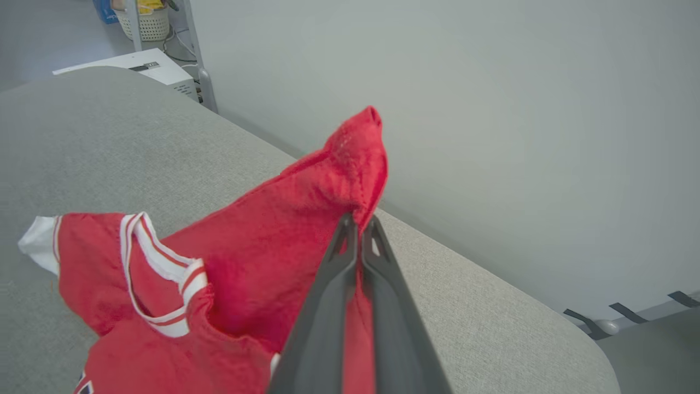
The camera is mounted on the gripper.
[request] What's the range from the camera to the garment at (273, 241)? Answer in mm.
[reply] approx. 144 mm
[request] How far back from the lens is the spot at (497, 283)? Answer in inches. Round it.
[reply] approx. 16 in
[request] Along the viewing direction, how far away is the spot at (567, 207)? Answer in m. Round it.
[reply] approx. 0.43 m
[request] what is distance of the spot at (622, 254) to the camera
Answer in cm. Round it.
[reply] approx. 43 cm
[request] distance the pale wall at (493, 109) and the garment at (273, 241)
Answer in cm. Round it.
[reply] approx. 40 cm
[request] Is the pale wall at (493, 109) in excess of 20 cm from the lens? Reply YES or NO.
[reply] YES
